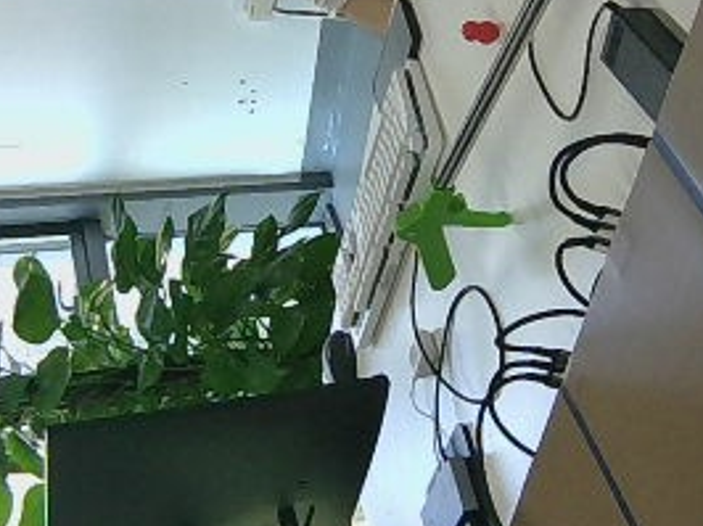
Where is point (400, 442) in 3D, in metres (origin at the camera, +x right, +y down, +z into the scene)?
(0.061, 0.224, 1.543)

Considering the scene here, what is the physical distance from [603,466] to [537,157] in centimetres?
33.5

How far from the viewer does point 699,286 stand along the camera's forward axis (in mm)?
744

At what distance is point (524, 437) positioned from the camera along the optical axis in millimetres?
1126

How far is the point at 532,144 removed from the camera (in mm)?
1121

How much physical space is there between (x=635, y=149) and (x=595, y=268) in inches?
3.84

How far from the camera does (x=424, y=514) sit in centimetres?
142.7

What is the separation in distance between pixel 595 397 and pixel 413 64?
60.4 cm

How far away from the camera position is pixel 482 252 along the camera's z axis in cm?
125.4

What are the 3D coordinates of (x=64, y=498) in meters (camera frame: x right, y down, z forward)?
(-0.260, 0.213, 1.127)

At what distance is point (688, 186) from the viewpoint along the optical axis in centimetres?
74.7

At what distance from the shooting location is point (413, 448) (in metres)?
1.50

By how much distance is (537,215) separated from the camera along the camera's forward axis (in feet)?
3.68

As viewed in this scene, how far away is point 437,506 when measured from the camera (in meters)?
1.38

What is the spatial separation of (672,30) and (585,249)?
18.4 centimetres

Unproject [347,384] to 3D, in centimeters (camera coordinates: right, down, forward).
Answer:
(-0.4, 11.1, 112.7)
